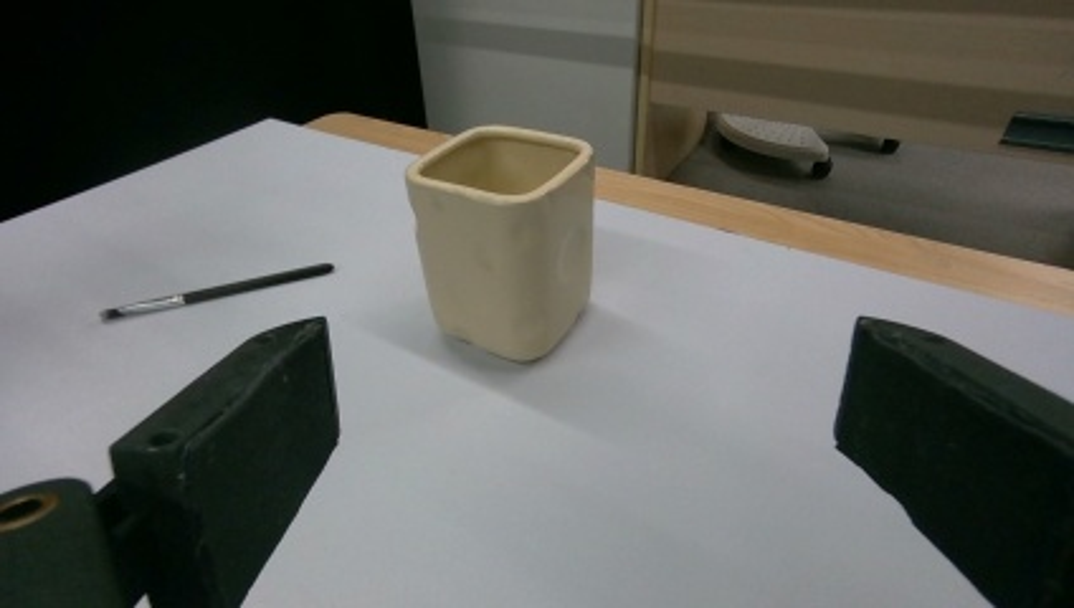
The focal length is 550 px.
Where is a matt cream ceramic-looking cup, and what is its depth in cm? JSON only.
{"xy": [502, 239], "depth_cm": 25.7}
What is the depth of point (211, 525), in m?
0.060
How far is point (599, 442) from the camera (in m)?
0.272
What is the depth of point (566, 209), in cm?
27.2
